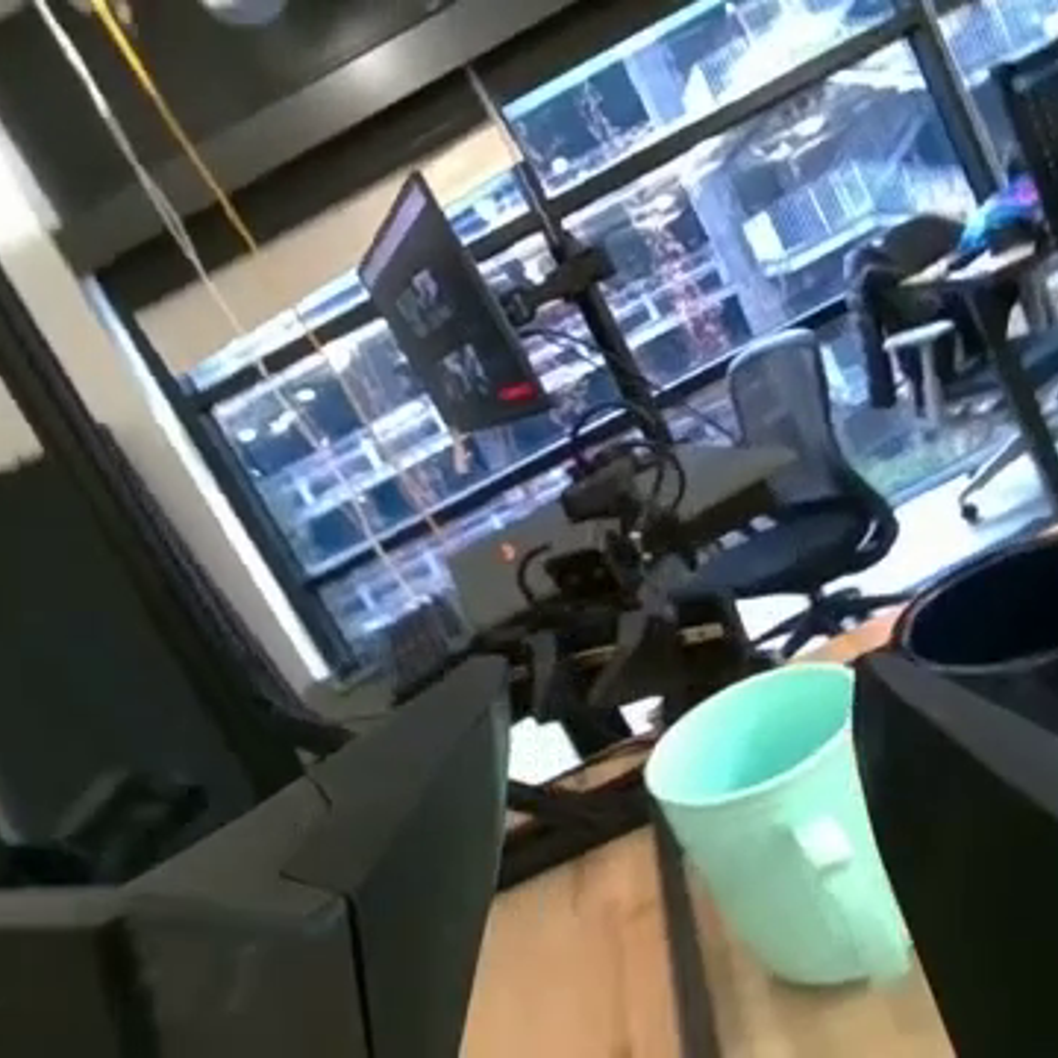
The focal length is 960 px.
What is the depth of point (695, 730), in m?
0.38
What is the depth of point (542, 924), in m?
0.76
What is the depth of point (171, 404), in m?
3.54
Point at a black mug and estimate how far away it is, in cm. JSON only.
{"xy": [1044, 621], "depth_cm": 37.8}
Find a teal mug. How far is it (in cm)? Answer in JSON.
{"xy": [783, 894], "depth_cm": 32.0}
